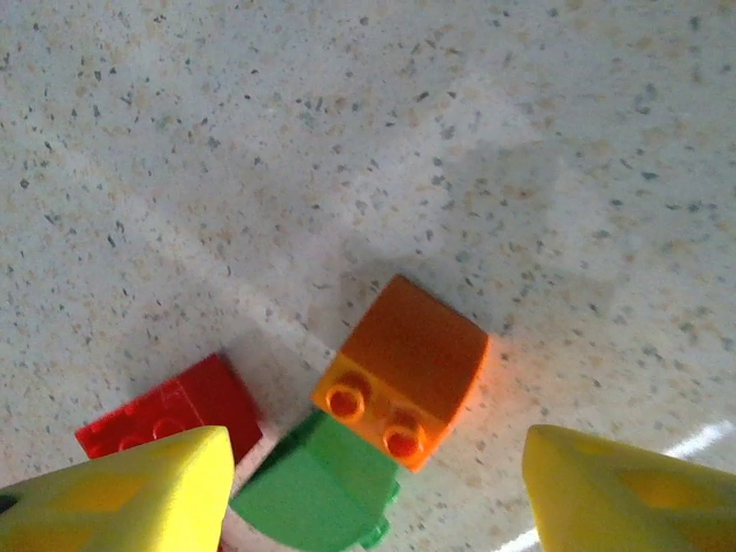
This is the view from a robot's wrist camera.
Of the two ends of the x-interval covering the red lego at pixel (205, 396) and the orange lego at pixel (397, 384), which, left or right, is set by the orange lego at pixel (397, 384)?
right
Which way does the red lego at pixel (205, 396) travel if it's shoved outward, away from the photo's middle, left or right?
left
